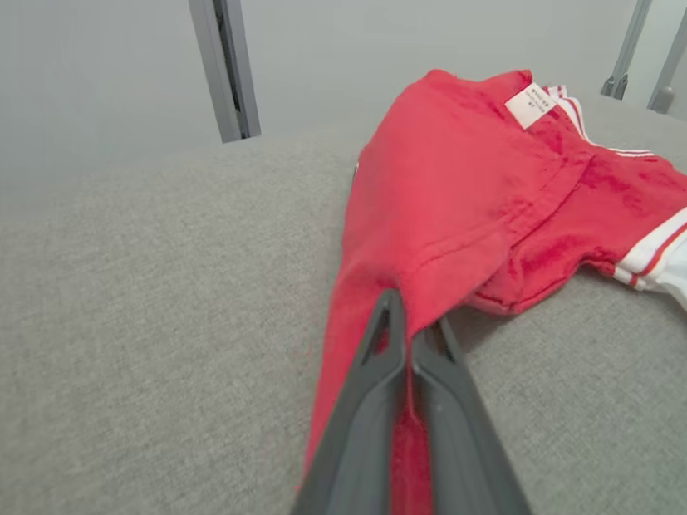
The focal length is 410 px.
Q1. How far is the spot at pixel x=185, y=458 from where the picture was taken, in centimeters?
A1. 14.8cm

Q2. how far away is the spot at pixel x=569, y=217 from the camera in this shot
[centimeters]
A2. 23.4cm

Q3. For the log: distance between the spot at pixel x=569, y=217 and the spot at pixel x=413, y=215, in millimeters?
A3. 149mm

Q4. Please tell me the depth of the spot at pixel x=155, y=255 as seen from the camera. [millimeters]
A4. 230mm

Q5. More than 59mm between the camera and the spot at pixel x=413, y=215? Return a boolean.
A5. true

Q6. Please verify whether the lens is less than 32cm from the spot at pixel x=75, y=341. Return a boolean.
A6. true

